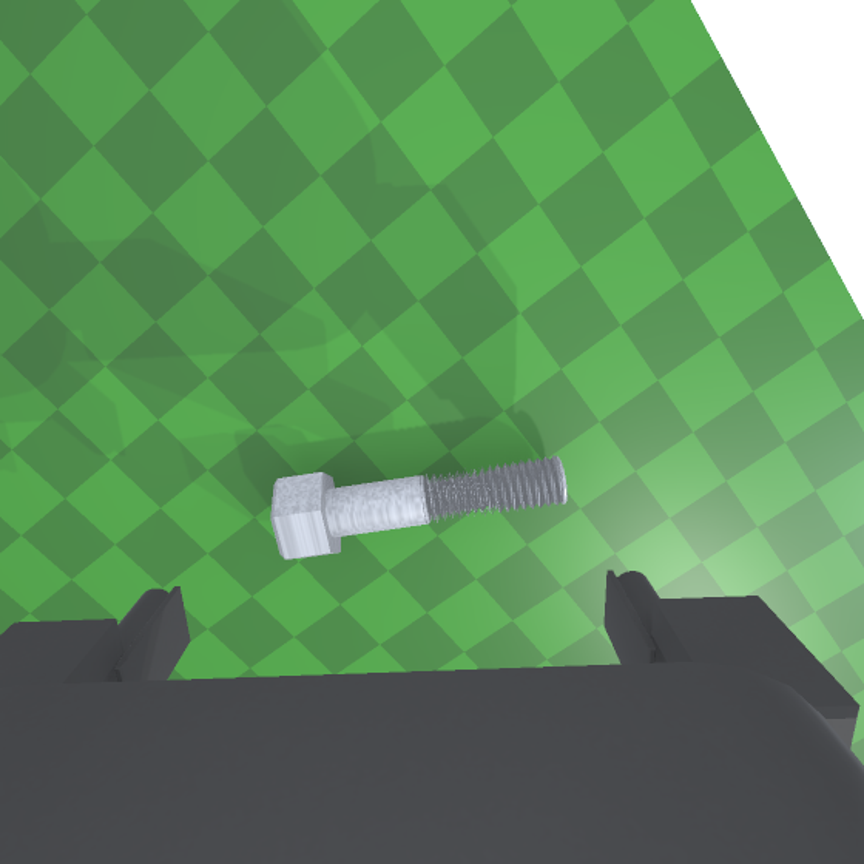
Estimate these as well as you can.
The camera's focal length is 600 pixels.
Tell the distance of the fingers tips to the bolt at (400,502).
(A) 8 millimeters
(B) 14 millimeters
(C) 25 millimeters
(C) 25 millimeters
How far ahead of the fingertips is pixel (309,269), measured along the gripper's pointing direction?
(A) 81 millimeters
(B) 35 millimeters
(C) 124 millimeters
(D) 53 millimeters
(B) 35 millimeters
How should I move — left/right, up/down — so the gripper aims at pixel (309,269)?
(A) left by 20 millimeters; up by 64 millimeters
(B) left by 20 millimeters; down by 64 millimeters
(A) left by 20 millimeters; up by 64 millimeters
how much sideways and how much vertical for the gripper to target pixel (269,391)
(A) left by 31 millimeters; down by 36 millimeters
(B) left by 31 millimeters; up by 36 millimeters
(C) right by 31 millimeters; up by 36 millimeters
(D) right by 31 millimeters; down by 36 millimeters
(B) left by 31 millimeters; up by 36 millimeters
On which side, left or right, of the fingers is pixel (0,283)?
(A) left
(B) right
(A) left
